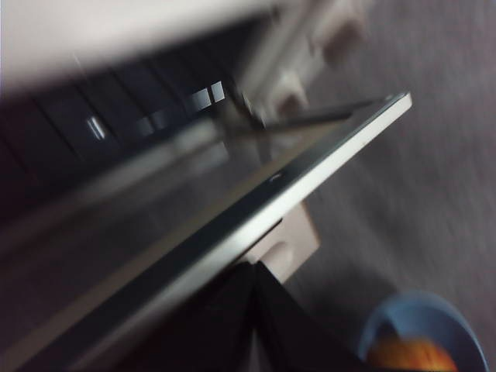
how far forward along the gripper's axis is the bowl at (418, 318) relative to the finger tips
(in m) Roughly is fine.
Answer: Looks like 0.13m.
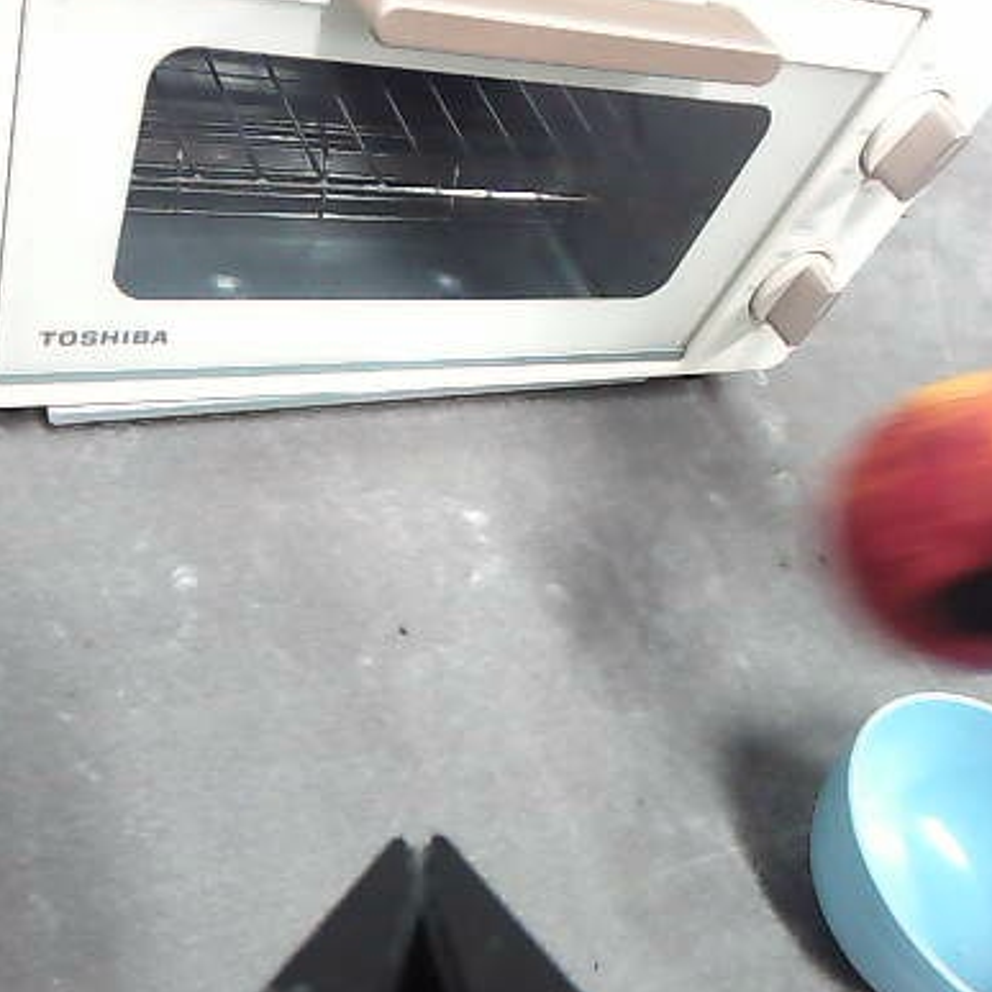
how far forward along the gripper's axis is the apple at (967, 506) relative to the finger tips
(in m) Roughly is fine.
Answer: Looks like 0.14m.
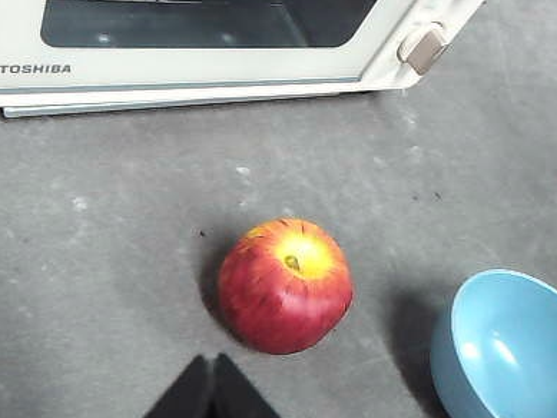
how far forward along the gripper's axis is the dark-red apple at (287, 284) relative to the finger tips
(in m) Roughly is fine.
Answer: Looks like 0.20m.
